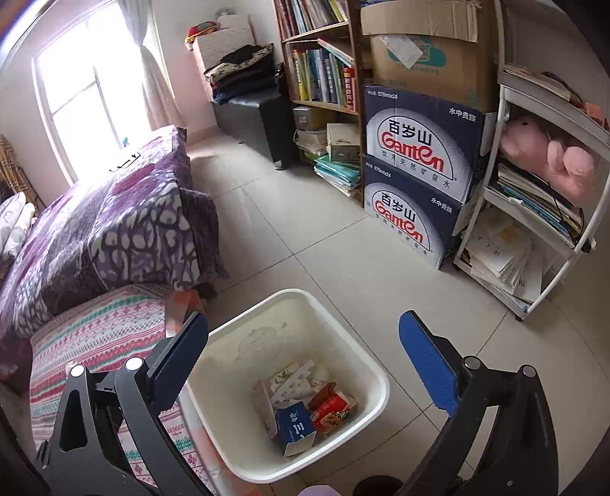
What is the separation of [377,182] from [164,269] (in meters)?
0.647

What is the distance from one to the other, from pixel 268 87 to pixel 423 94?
4.090 ft

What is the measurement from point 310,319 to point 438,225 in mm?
432

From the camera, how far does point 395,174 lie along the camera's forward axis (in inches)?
24.10

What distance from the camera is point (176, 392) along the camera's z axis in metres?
0.068

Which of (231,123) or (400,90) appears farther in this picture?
(231,123)

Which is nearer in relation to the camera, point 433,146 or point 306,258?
point 433,146

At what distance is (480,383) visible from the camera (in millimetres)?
51

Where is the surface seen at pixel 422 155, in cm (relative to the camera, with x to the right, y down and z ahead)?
(29.5, -23.5, 50.3)

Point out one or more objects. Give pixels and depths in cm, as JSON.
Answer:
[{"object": "blue carton", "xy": [295, 427], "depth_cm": 34.0}, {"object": "red wrapper", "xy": [332, 411], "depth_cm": 36.8}, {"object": "bin", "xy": [343, 332], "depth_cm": 28.4}, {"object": "bookshelf", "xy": [320, 73], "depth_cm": 72.4}]

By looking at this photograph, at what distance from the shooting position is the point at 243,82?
128.0 centimetres

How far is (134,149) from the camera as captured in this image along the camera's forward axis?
97.5 centimetres

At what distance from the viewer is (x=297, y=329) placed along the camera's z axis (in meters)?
0.394

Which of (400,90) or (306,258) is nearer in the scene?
(400,90)

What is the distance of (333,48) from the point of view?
1.798 ft

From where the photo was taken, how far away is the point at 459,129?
0.371 metres

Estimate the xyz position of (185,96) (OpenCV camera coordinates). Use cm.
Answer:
(-115.0, -147.0, 169.6)

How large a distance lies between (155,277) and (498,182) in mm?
815
